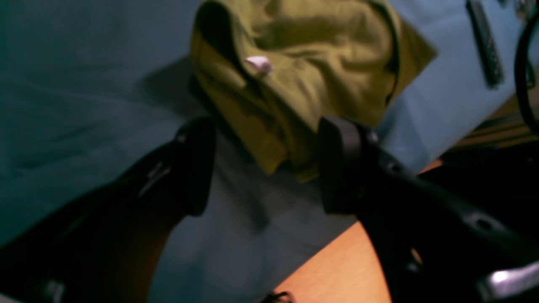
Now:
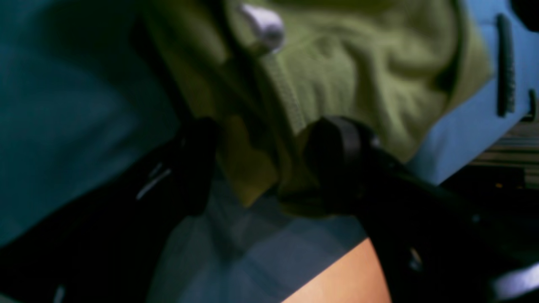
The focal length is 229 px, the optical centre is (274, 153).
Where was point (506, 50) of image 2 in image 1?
[481, 31]
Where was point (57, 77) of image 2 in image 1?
[152, 114]
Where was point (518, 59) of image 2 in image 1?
[499, 35]
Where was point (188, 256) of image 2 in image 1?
[237, 215]
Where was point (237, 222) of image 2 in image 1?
[267, 191]
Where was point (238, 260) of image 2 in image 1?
[271, 218]
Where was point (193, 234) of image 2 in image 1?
[238, 200]
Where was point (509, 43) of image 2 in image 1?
[482, 25]
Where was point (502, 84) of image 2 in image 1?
[485, 60]
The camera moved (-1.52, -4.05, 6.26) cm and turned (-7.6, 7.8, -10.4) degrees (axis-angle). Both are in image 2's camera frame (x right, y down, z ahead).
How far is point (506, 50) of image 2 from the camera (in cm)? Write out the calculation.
In image 1: (481, 31)
Lens distortion: too large to triangulate
Depth: about 32.7 cm
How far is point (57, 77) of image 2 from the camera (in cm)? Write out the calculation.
In image 1: (152, 114)
Lens distortion: small
Without the rotation = (152, 114) rotated by (7.6, -7.8, 10.4) degrees = (116, 49)
Shift in x = 116 - 57 = 59 px
Pixels from centre = 116 - 274 = -158 px
Depth = (focal length * move right - pixels from centre * move ahead) / shift = (229 * (-1.52) - (-158) * 6.26) / 59 = (-348.08 - (-989.08)) / 59 = 641 / 59 = 10.9 cm
